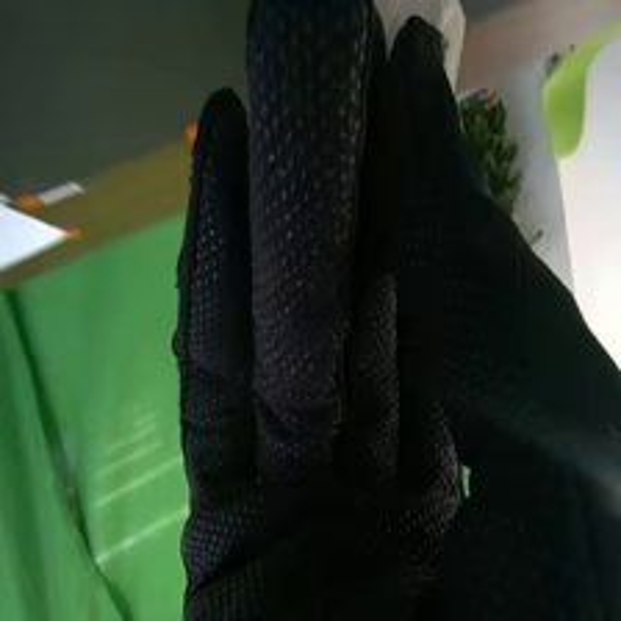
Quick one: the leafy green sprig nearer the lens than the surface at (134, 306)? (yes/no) No
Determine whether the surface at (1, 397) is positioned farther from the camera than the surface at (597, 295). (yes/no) No
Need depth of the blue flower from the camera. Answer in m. Not in the image
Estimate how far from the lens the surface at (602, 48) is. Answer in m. 2.15 meters
